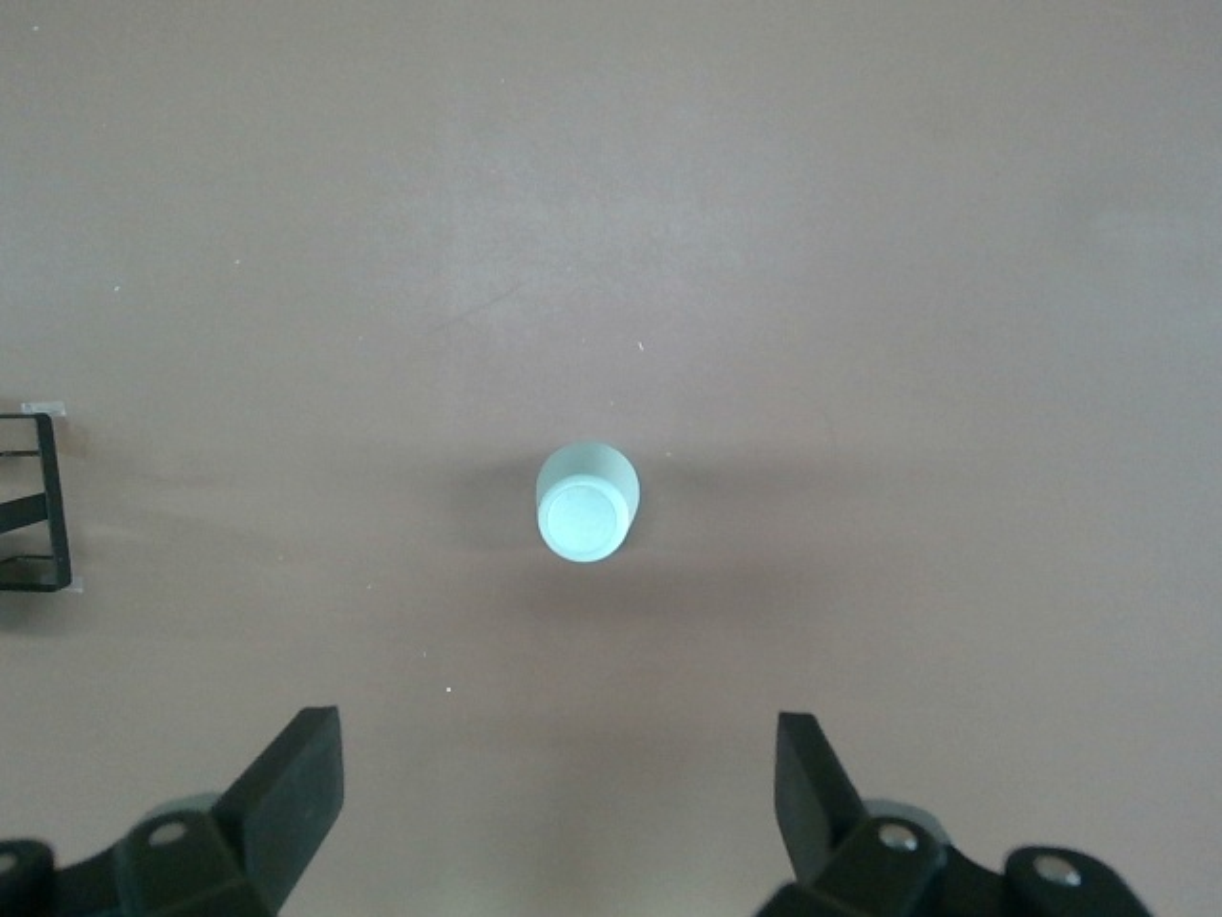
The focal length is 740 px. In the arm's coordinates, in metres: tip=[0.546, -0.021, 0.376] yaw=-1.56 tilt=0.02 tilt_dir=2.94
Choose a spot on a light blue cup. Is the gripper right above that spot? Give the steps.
Light blue cup: pixel (587, 491)
Spot straight below the gripper: (595, 493)
Gap right in the image ≈ -0.006 m
Gap up in the image ≈ 0.001 m
Image right, in the arm's axes = (cos(yaw), sin(yaw)) = (cos(-1.56), sin(-1.56)) = (0.011, -1.000)
Image up, in the arm's axes = (-sin(yaw), cos(yaw)) = (1.000, 0.011)
Move = gap right · image right + gap up · image up = -0.006 · (0.011, -1.000) + 0.001 · (1.000, 0.011) = (0.001, 0.006) m
Goal = tip + move = (0.546, -0.021) + (0.001, 0.006) = (0.547, -0.015) m
Distance to move = √(0.001² + 0.006²) = 0.006 m
Lined up (within 0.02 m)? 0.006 < 0.02, so yes
